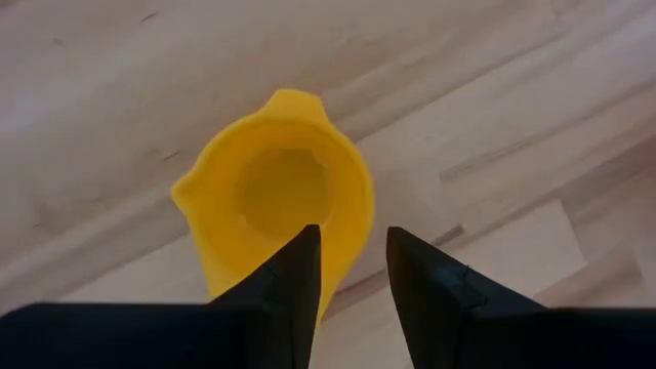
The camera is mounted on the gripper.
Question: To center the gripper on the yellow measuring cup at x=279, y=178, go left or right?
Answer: left

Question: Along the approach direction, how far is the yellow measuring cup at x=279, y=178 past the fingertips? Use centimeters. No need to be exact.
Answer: roughly 5cm

